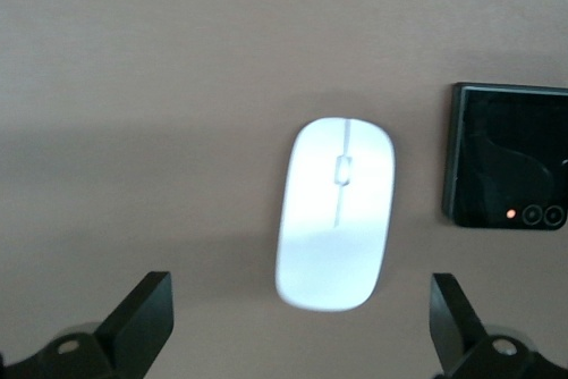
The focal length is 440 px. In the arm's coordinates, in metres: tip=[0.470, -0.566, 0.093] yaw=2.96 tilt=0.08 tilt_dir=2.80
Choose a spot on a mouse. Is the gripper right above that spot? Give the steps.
Mouse: pixel (336, 211)
Where the gripper would land: (299, 235)
Offset right in the picture ≈ 0.019 m
Offset up in the picture ≈ 0.013 m
Picture right, in the arm's axes = (cos(yaw), sin(yaw)) = (cos(2.96), sin(2.96)) = (-0.984, 0.181)
Picture up, in the arm's axes = (-sin(yaw), cos(yaw)) = (-0.181, -0.984)
Move = offset right · picture right + offset up · picture up = 0.019 · (-0.984, 0.181) + 0.013 · (-0.181, -0.984) = (-0.021, -0.009) m
New position = tip + move = (0.470, -0.566) + (-0.021, -0.009) = (0.449, -0.575) m
Distance to move = √((-0.021)² + (-0.009)²) = 0.023 m
Lined up (within 0.02 m)? 0.023 ≥ 0.02, so no
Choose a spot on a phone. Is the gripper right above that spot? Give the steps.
Phone: pixel (515, 153)
Where the gripper would land: (299, 235)
Offset right in the picture ≈ 0.122 m
Offset up in the picture ≈ 0.040 m
Picture right, in the arm's axes = (cos(yaw), sin(yaw)) = (cos(2.96), sin(2.96)) = (-0.984, 0.181)
Picture up, in the arm's axes = (-sin(yaw), cos(yaw)) = (-0.181, -0.984)
Move = offset right · picture right + offset up · picture up = 0.122 · (-0.984, 0.181) + 0.040 · (-0.181, -0.984) = (-0.127, -0.017) m
New position = tip + move = (0.470, -0.566) + (-0.127, -0.017) = (0.343, -0.583) m
Distance to move = √((-0.127)² + (-0.017)²) = 0.128 m
Lined up (within 0.02 m)? 0.128 ≥ 0.02, so no
